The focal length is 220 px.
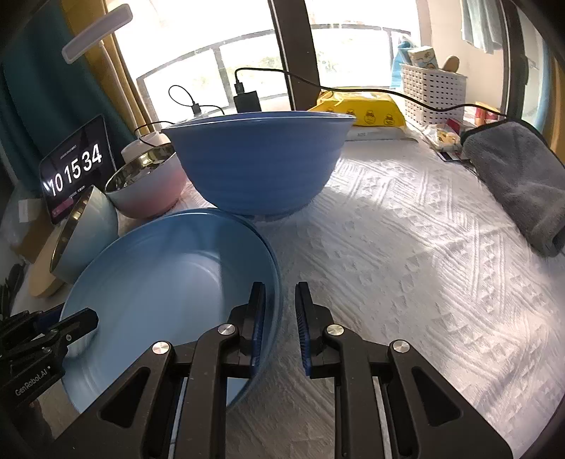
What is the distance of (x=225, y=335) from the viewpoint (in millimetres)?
75

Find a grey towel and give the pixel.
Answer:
[523,180]

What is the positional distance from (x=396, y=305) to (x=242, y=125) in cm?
14.4

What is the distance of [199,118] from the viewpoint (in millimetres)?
277

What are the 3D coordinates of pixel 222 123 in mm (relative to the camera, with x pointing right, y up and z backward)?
(-32, 62, -109)

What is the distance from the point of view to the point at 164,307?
14.6 centimetres

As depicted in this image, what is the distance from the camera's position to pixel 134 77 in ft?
4.012

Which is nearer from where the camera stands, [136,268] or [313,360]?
[313,360]

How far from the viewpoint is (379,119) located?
24.8 cm

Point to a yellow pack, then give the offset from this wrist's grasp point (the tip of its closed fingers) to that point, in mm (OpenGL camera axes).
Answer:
[360,109], offset (110, 204, -118)

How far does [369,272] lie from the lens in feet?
0.468

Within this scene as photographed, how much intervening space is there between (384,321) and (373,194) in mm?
125

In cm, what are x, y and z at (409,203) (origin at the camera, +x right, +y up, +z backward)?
(12.3, 2.8, -17.7)

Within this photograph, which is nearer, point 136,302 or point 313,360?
point 313,360

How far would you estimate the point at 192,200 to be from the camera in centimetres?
25.3

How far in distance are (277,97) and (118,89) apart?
157.5 cm

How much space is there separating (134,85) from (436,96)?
1.804 ft

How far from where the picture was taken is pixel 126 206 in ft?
0.651

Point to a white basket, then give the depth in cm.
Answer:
[434, 92], 20.8 cm

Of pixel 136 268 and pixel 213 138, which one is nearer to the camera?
pixel 213 138
